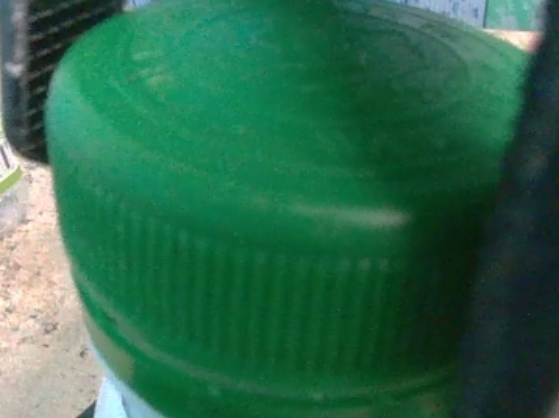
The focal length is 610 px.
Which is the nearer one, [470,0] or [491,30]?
[491,30]

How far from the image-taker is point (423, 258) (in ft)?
0.135

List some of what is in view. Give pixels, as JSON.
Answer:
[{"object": "green cap", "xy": [274, 184]}]

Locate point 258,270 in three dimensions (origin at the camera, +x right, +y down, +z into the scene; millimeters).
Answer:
(-1, 4, 41)

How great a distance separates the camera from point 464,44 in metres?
0.060

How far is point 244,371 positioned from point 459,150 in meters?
0.024

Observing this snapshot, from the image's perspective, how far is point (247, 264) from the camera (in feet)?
0.136

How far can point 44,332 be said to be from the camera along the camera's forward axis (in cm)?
30.0

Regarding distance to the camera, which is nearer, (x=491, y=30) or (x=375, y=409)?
(x=375, y=409)

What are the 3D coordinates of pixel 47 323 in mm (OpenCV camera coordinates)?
(-114, 56, 305)

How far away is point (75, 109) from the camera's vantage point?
0.050 meters

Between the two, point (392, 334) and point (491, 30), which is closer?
point (392, 334)

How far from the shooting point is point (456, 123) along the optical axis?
0.049m

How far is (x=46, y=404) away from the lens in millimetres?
267

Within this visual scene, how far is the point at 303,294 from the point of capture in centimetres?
4.2
